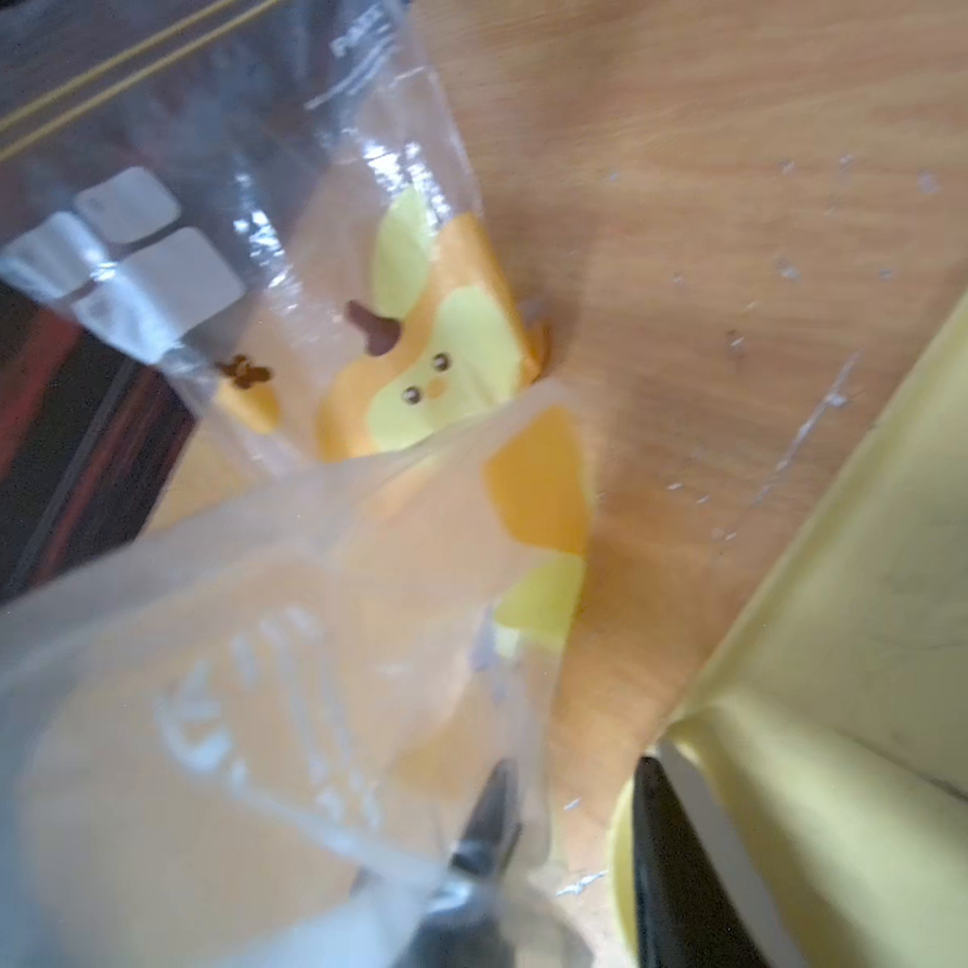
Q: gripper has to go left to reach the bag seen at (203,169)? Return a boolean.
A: true
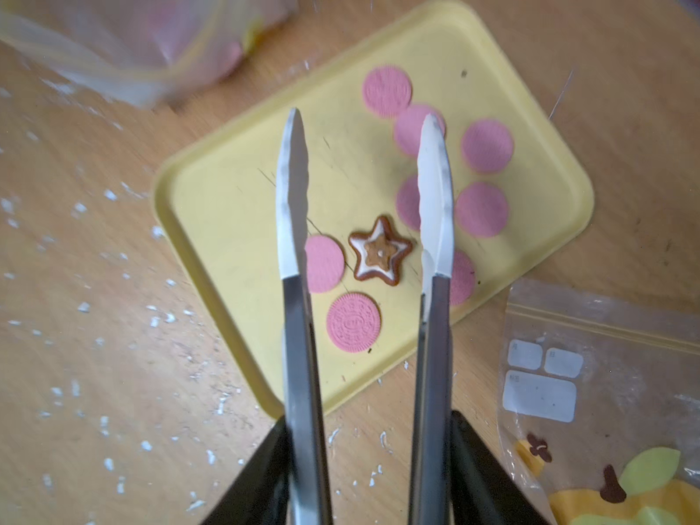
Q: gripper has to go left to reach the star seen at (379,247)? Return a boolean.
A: false
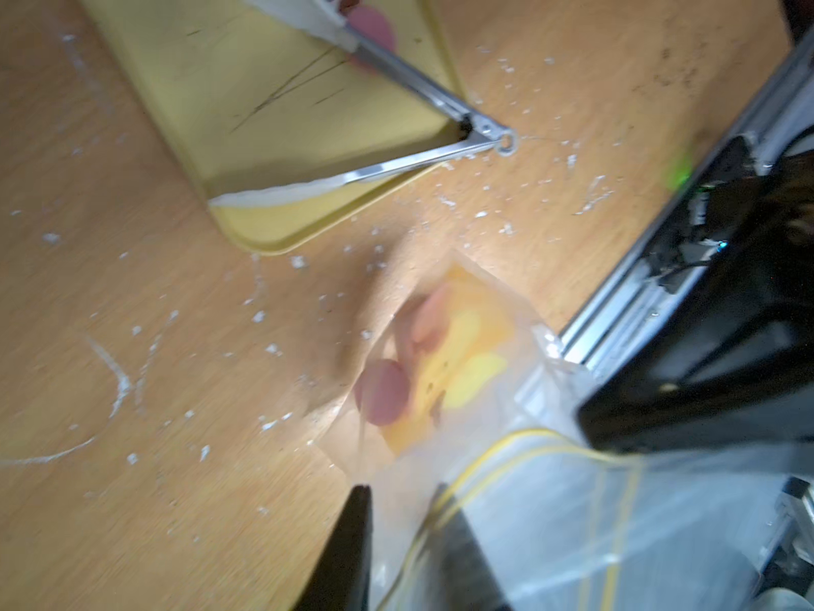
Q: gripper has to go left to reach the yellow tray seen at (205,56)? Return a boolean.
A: true
